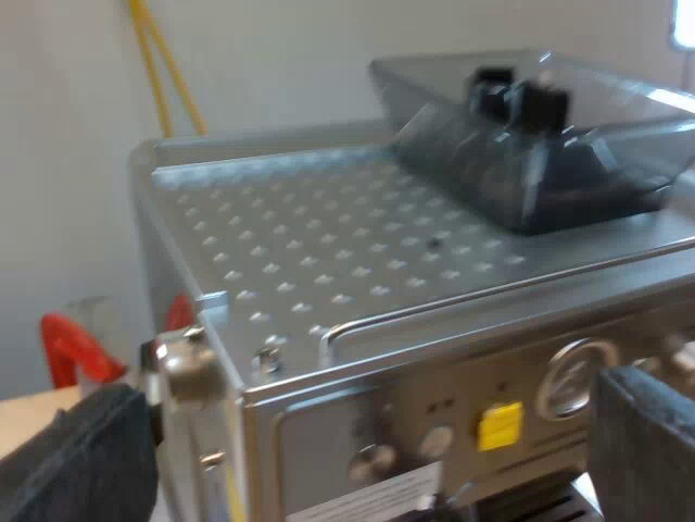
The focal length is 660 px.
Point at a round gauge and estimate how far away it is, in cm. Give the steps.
Pixel: (570, 381)
Edges: (543, 418), (599, 341)
Size in the image = √((599 − 543)² + (418 − 341)²) = 95 px
Actual size ≈ 4.3 cm
Depth = focal length × actual size ÷ size in the image = 660 × 4.3 ÷ 95 = 29.9 cm
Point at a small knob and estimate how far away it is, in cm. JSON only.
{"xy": [375, 461], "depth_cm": 26.0}
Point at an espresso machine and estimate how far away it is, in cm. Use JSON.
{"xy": [326, 272], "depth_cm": 29.3}
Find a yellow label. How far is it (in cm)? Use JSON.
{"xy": [500, 426], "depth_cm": 28.1}
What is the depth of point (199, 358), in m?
0.288
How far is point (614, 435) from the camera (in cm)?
10.8
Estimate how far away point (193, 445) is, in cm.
35.6
